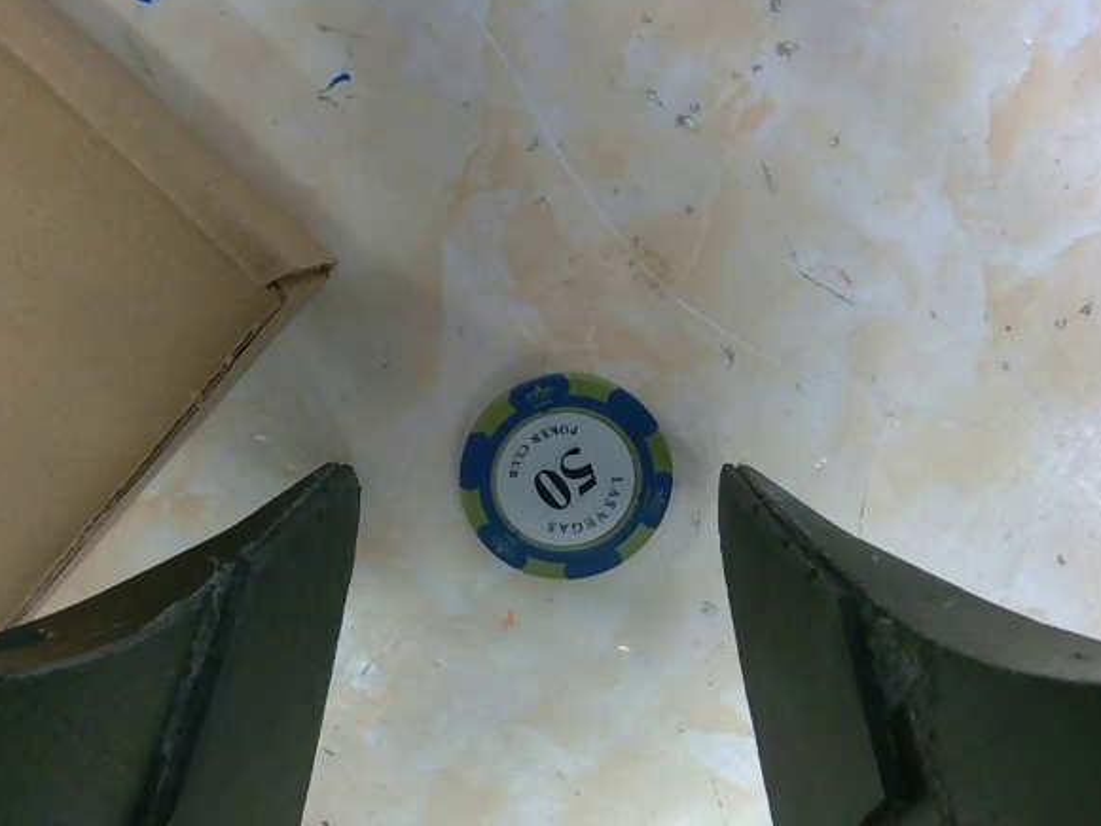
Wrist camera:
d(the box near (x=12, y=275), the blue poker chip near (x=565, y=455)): 10cm
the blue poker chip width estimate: 4cm
